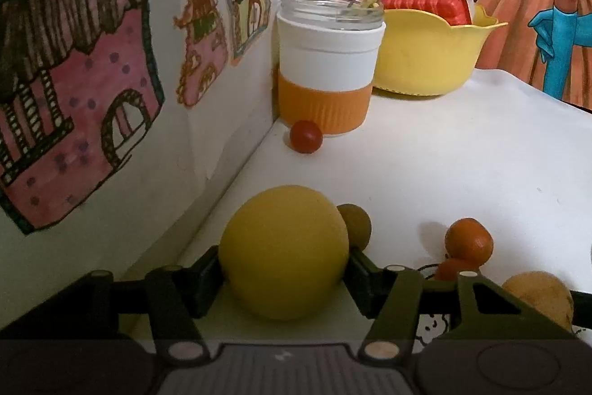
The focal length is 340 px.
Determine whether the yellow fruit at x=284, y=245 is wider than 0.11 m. no
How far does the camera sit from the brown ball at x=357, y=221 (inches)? It's about 6.7 in away.
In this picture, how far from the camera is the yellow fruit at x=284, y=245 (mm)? About 120 mm.
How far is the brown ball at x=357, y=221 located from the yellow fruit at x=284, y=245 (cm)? Straight line: 6.3 cm.
